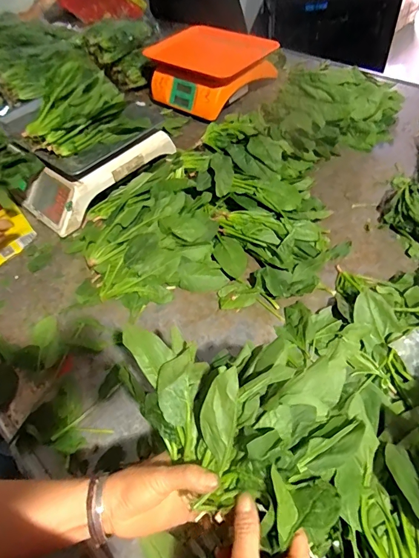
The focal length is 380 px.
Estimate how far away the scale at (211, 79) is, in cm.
105.1
